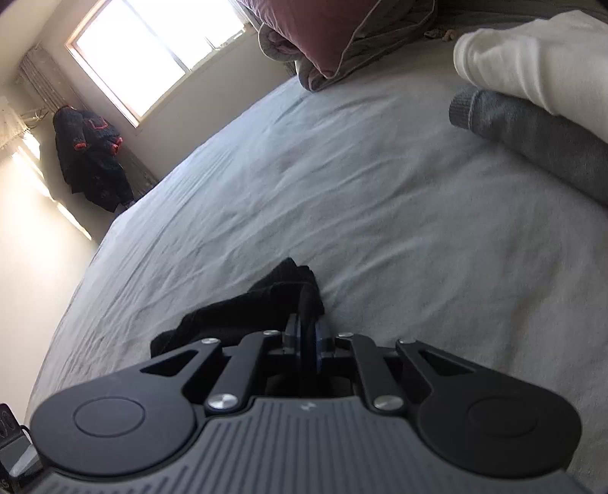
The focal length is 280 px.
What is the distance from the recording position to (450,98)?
0.255 meters

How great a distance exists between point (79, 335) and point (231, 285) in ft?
2.199

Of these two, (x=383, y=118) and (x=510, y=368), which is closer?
(x=510, y=368)

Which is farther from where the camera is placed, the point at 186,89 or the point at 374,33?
the point at 186,89

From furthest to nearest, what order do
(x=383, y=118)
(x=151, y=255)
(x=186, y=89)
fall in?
(x=186, y=89)
(x=151, y=255)
(x=383, y=118)

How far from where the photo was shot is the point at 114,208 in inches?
79.40

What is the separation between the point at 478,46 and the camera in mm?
125

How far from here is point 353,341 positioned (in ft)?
0.315

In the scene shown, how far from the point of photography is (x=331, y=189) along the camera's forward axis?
27.9 centimetres

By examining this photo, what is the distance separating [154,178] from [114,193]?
0.500 metres

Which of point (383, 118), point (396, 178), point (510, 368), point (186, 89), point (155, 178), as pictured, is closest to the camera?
point (510, 368)

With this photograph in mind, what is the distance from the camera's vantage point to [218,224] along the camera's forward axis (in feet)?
1.324

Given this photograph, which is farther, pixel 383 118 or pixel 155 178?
pixel 155 178

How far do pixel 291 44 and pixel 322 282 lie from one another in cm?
70.2

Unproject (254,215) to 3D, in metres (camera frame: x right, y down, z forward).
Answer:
(-0.066, -0.046, 0.349)

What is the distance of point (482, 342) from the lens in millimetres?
112

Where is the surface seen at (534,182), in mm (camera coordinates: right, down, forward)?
(156, -48, 141)

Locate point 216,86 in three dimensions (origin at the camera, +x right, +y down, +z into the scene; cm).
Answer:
(-75.1, -139.6, 198.4)

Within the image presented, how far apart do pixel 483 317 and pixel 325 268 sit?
0.399ft

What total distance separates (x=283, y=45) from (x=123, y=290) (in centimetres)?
73.2

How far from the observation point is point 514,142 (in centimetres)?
14.7

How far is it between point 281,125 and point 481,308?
570mm

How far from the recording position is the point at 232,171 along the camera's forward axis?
1.833 ft
